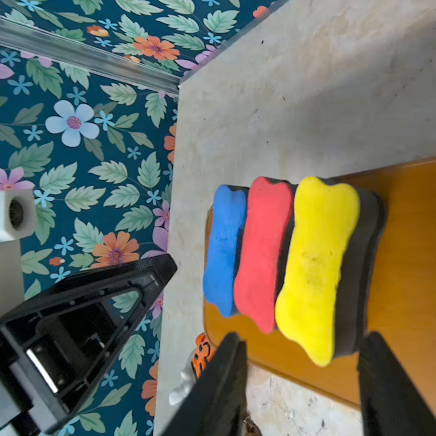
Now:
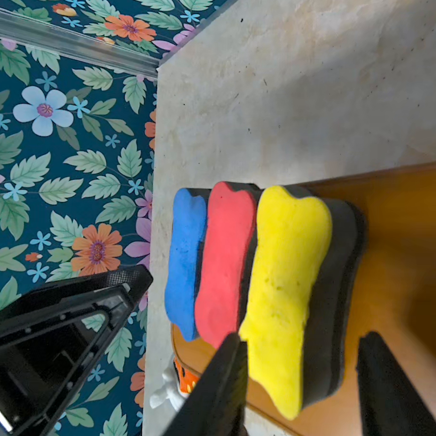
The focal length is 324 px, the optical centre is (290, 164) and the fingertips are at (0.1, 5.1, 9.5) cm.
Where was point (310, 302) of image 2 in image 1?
[341, 268]
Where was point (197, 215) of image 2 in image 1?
[237, 207]
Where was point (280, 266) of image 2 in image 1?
[315, 242]
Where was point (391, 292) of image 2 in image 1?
[408, 261]
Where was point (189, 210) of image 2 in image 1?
[229, 203]
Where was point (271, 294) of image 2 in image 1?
[307, 265]
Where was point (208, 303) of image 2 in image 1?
[247, 280]
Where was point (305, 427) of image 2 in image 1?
[334, 379]
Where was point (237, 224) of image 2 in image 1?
[275, 211]
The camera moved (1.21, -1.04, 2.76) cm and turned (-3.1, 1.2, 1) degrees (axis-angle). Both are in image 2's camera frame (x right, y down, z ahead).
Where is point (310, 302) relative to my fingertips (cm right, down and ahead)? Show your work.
Same point in image 1: (341, 268)
Lens distortion: small
With the camera's turn undone = (341, 268) rotated by (3.1, -1.2, -1) degrees = (335, 248)
Shift in y = 248 - 302 = -54 px
Pixels from centre = 248 - 164 = 84 px
Depth = (focal length * move down - pixels from centre * move ahead) / shift = (324 * (-1.04) - 84 * 2.76) / (-54) = (-336.96 - 231.84) / (-54) = -568.8 / (-54) = 10.5 cm
Right of the camera ≈ 0.6 cm
Down from the camera ≈ 4.2 cm
Offset = (right, down, depth) - fingertips = (0.6, 4.2, 10.5) - (0.1, 5.1, 9.5) = (0.5, -0.9, 1.0) cm
Between the fingers? maybe
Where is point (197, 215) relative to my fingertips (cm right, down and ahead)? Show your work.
Same point in image 1: (237, 207)
Lens distortion: small
With the camera's turn undone = (237, 207) rotated by (3.1, -1.2, -1) degrees = (231, 190)
Shift in x = 231 - 197 = 34 px
Pixels from centre = 231 - 290 = -59 px
Depth = (focal length * move right - pixels from centre * move ahead) / shift = (324 * 1.21 - (-59) * 2.76) / 34 = (392.04 - (-162.84)) / 34 = 554.88 / 34 = 16.3 cm
Right of the camera ≈ -4.7 cm
Down from the camera ≈ 2.4 cm
Offset = (right, down, depth) - fingertips = (-4.7, 2.4, 16.3) - (0.1, 5.1, 9.5) = (-4.8, -2.7, 6.8) cm
Between the fingers? no
